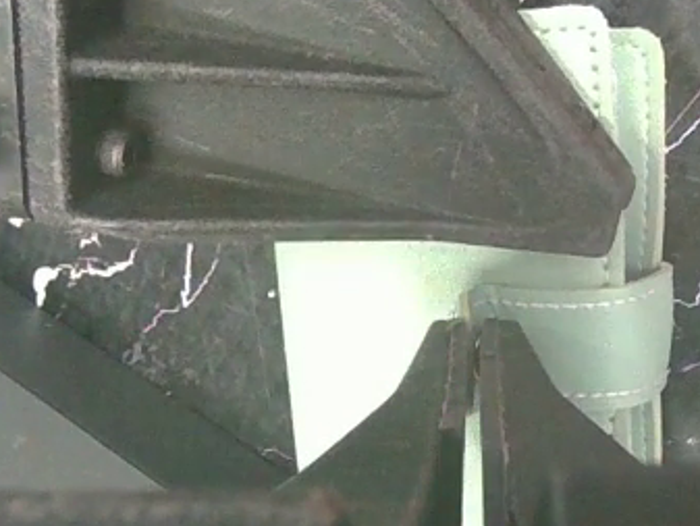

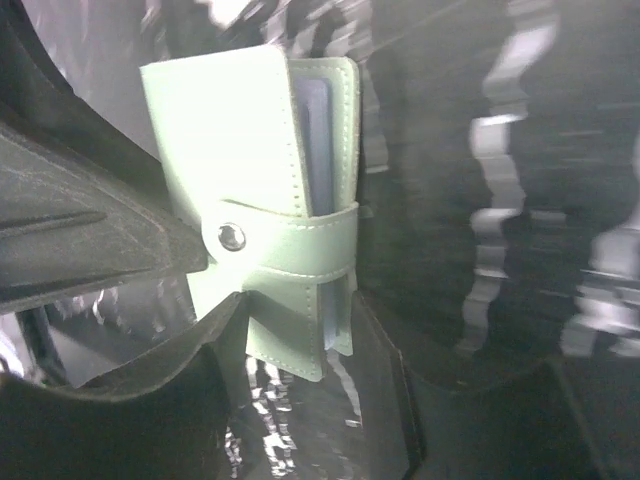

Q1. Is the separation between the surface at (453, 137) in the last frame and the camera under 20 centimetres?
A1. Yes.

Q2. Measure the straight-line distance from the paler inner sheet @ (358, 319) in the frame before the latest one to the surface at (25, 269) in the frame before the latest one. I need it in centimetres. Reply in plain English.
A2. Looks like 12.1 centimetres.

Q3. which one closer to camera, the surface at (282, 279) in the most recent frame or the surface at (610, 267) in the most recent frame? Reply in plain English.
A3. Closer: the surface at (610, 267) in the most recent frame

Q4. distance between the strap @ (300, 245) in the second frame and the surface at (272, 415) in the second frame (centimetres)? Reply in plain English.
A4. They're about 13.3 centimetres apart.

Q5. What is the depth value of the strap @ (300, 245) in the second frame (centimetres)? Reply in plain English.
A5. I'd estimate 12.7 centimetres.

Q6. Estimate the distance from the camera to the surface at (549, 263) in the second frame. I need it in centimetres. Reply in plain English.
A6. I'd estimate 11.5 centimetres.

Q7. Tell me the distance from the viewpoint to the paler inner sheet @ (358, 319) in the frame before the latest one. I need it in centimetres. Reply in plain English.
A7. 17.3 centimetres from the camera.

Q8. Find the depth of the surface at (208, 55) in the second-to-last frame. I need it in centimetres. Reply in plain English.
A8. The camera is 12.1 centimetres from the surface at (208, 55) in the second-to-last frame.

